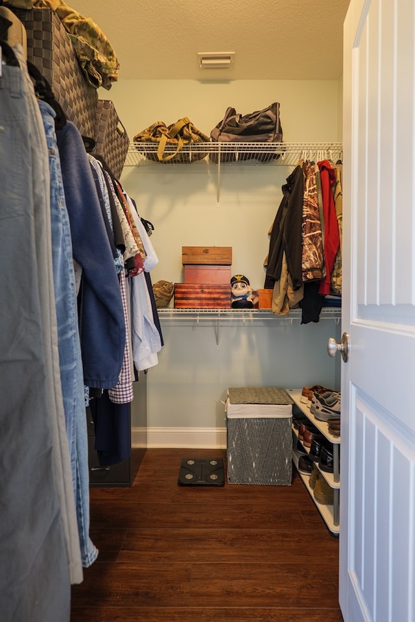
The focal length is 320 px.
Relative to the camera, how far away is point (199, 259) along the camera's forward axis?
78.4 inches

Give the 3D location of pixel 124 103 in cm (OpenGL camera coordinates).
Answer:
(-57, 143, -221)

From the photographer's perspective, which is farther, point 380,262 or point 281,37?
point 281,37

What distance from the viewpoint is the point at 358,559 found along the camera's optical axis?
34.1 inches

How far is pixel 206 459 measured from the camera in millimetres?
2086

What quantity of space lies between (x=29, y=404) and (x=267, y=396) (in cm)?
164

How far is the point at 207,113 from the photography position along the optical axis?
2.21 m

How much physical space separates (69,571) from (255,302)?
1700 millimetres

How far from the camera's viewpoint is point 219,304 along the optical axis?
1990 millimetres

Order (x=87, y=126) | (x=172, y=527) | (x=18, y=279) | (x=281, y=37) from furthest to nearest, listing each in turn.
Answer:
(x=281, y=37), (x=172, y=527), (x=87, y=126), (x=18, y=279)

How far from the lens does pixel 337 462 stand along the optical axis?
1438 mm

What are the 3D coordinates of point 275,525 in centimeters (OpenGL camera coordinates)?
(32, -100, -149)

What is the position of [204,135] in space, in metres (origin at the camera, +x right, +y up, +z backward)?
(-0.02, 1.04, -1.90)

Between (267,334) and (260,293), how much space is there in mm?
399

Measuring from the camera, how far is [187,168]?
2.21m

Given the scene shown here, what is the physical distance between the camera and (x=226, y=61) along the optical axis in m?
2.00

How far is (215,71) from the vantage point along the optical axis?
6.90ft

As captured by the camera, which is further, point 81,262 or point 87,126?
point 87,126

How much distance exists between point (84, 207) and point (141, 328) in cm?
53

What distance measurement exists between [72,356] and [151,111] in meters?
2.13

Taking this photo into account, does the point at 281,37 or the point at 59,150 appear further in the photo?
the point at 281,37

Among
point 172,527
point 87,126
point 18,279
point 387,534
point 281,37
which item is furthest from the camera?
point 281,37

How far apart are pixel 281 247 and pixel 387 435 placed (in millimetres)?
1345
